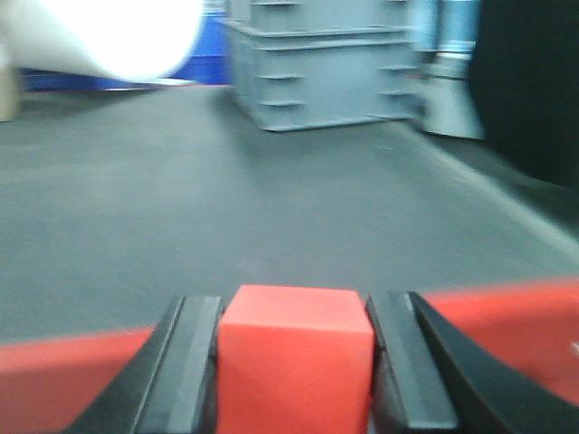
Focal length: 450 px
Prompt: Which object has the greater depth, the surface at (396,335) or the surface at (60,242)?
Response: the surface at (60,242)

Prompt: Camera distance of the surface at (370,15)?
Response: 1.078 m

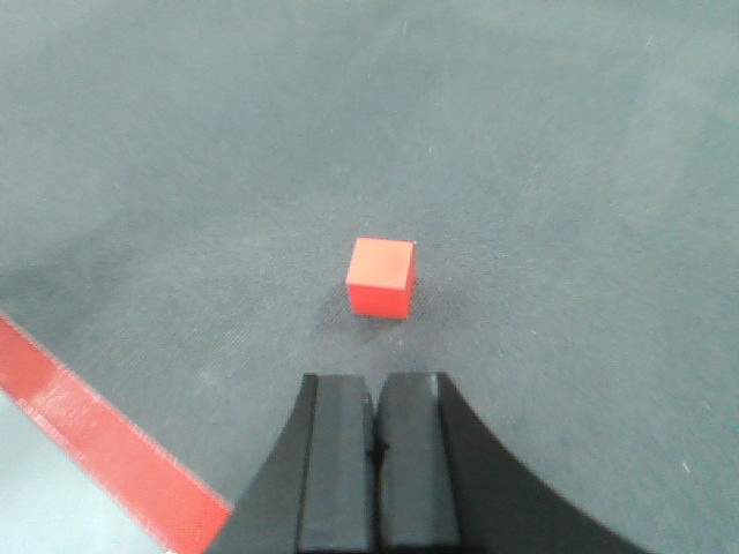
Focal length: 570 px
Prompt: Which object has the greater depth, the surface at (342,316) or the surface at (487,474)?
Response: the surface at (342,316)

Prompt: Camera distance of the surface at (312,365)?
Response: 0.340 m

